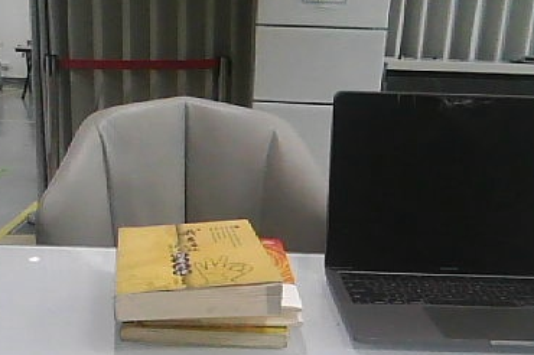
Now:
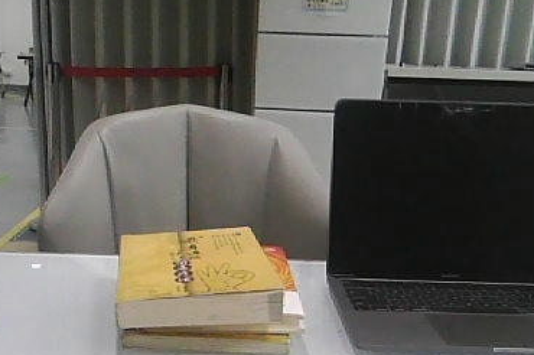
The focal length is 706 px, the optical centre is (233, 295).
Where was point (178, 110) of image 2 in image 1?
[176, 102]
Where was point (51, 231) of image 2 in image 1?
[48, 224]
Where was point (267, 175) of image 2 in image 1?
[266, 167]
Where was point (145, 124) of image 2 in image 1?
[143, 117]
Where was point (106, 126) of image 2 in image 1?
[103, 118]
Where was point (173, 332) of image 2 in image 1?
[172, 325]
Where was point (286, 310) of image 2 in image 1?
[284, 303]
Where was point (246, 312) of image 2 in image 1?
[244, 305]
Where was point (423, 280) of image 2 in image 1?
[421, 273]
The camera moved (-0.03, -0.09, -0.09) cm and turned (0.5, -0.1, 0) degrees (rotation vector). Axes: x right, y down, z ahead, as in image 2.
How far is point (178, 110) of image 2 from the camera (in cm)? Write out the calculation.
Match in image 1: (176, 102)
Lens distortion: small
Corrected for the turn = (176, 102) rotated by (-0.5, 0.1, 0) degrees = (177, 109)
Parallax in x = 177 - 178 = -1 px, too small to triangulate
Depth ~ 121.0 cm
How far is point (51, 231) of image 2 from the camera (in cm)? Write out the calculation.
Match in image 1: (48, 224)
Lens distortion: small
Corrected for the turn = (48, 224) rotated by (-0.5, 0.1, 0) degrees = (49, 230)
Parallax in x = 49 - 51 = -2 px, too small to triangulate
Depth ~ 106.2 cm
